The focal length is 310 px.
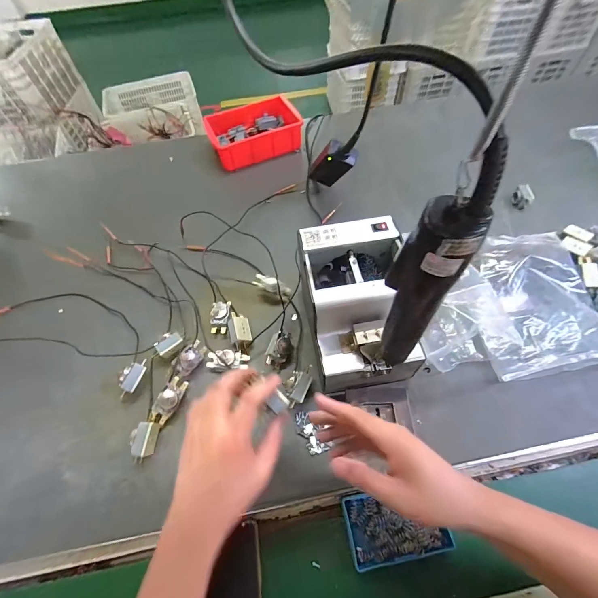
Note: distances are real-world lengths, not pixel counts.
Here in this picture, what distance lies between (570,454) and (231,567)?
17.98 inches

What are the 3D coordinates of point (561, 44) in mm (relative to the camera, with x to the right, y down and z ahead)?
(1280, -1239, 1504)

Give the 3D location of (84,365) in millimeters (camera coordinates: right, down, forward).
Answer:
(-312, 96, 449)

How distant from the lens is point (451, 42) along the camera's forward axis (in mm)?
1433

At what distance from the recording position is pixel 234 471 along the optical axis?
0.269 m

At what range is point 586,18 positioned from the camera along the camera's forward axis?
1.424 meters

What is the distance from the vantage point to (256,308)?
521 mm

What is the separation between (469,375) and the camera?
1.395 ft

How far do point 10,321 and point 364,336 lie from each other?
0.568 meters

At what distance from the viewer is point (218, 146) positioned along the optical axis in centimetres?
64.8

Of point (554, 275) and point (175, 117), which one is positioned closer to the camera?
point (554, 275)

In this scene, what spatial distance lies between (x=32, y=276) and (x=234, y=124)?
542 millimetres

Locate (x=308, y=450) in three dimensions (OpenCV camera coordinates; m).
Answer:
(0.012, 0.194, 0.395)

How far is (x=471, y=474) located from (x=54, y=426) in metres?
0.560

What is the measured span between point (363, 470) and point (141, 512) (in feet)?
0.950

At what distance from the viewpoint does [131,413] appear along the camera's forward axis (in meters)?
0.427

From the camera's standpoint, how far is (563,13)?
145.3 centimetres

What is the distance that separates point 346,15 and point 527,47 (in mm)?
1260

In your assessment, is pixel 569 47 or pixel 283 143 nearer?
pixel 283 143

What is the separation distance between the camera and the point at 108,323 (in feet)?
1.654

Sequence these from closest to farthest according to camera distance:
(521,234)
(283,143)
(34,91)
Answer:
(521,234), (283,143), (34,91)

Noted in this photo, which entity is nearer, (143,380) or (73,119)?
(143,380)

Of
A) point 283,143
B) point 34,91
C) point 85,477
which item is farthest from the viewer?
point 34,91
